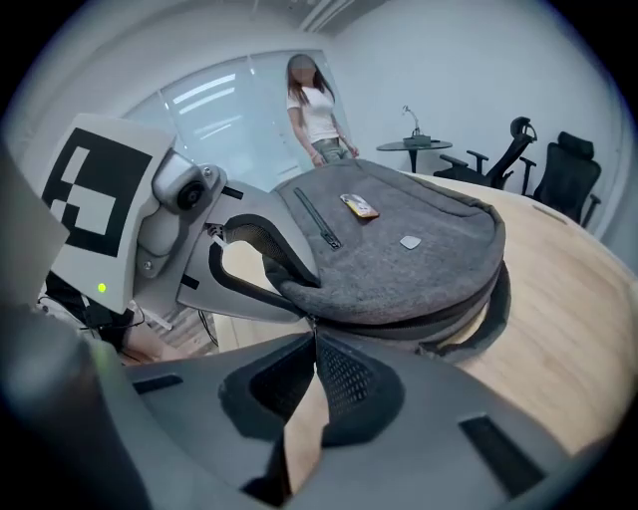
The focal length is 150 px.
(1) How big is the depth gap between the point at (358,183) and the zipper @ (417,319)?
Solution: 0.187 m
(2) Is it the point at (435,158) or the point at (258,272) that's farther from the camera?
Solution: the point at (435,158)
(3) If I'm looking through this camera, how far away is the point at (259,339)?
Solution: 0.177 m
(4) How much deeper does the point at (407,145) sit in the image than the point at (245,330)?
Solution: 0.897 m
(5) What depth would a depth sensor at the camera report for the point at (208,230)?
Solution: 0.104 m
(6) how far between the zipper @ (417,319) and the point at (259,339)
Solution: 0.182 m
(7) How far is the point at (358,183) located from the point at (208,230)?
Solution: 0.292 m
